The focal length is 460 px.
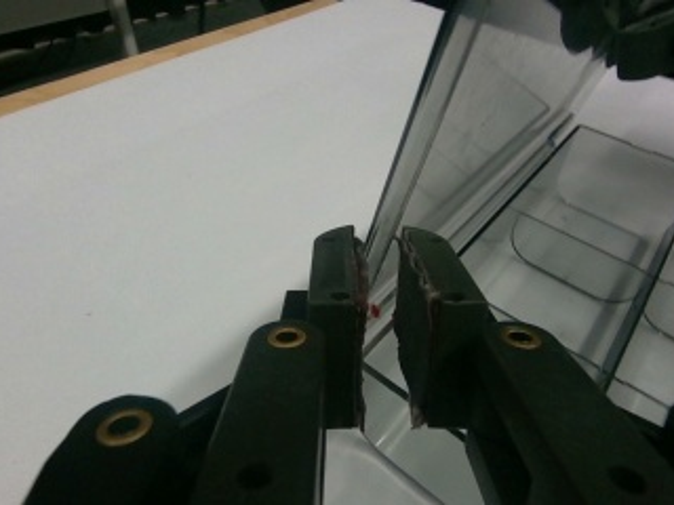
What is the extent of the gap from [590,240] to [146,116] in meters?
0.284

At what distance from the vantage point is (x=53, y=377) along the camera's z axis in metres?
0.172

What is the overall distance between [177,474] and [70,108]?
33.2 centimetres

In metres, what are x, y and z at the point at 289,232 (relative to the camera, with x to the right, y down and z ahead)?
(-0.024, -0.010, 0.233)

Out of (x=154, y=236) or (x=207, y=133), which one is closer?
(x=154, y=236)

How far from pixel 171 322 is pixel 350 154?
0.152 metres

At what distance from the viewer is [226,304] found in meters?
0.200

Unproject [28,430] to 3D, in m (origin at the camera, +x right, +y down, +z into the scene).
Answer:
(-0.108, 0.062, 0.158)

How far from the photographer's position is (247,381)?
61 mm

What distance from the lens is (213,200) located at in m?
0.249

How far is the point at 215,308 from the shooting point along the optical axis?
0.198m

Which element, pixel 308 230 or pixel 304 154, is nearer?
pixel 308 230

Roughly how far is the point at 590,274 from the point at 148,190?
23.3 centimetres

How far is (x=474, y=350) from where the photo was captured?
0.073m

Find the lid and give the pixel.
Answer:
[487,108]

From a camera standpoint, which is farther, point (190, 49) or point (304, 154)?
point (190, 49)

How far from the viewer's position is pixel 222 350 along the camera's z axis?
183mm

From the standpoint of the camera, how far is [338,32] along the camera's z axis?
428 millimetres
